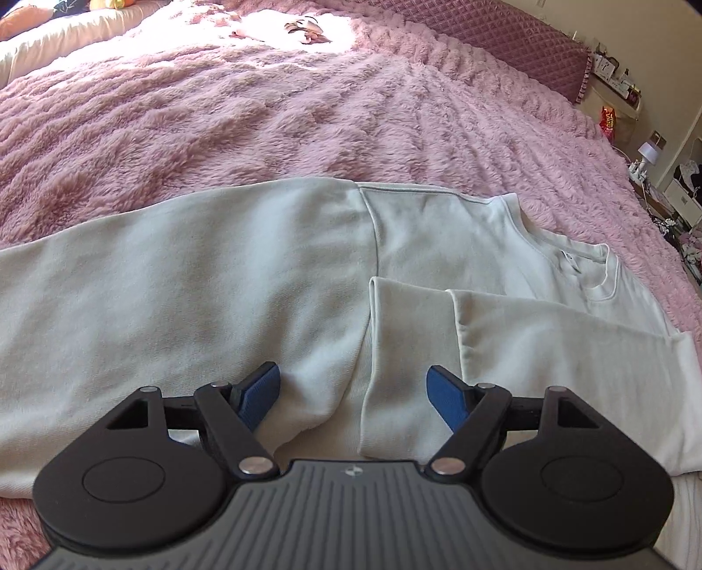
Q1. At which pixel can you see the sweatshirt, and how far away, in centimetres?
A1. 219,285, 18.6cm

Q2. Is a pink blanket visible?
A2. Yes

Q3. In this picture, how far from the camera is the spot at pixel 363,34 in centimetres?
A3. 102.2cm

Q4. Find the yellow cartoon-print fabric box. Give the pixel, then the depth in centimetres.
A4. I don't see any yellow cartoon-print fabric box in this image.

